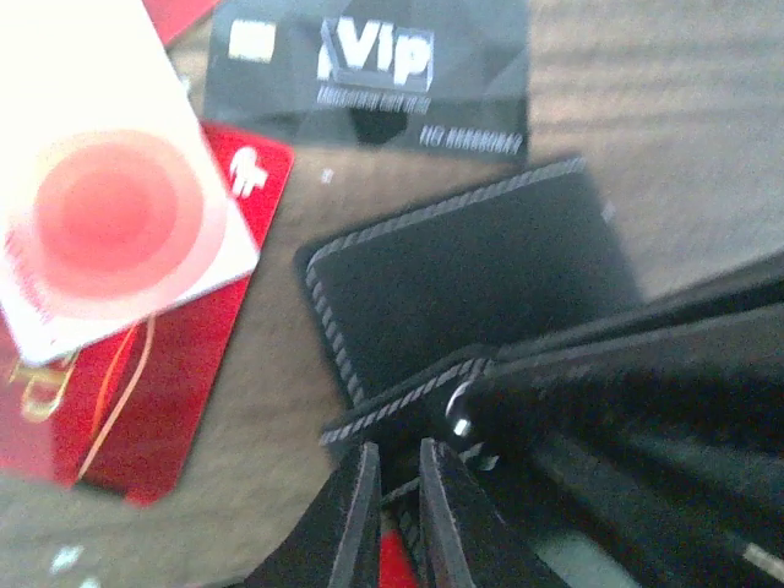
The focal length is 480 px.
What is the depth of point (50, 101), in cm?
11.1
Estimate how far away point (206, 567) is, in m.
0.10
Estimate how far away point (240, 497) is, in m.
0.10
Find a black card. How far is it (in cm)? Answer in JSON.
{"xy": [401, 74], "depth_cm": 12.6}
